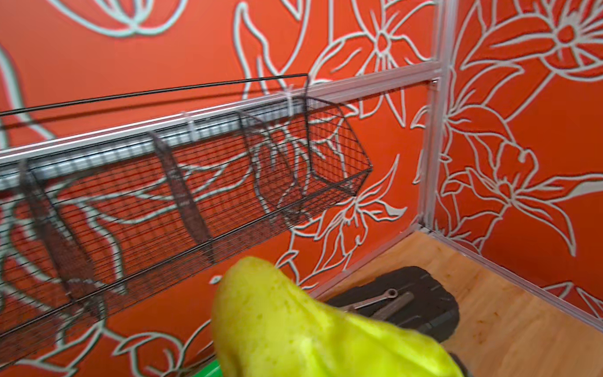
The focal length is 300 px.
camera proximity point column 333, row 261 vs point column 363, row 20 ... point column 363, row 20
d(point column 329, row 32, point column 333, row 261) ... 44.5 centimetres
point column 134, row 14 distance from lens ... 36.7 centimetres
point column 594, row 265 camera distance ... 50.2 centimetres
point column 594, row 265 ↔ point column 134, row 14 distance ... 84.0 centimetres
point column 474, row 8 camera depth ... 57.1 centimetres
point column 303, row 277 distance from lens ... 65.2 centimetres
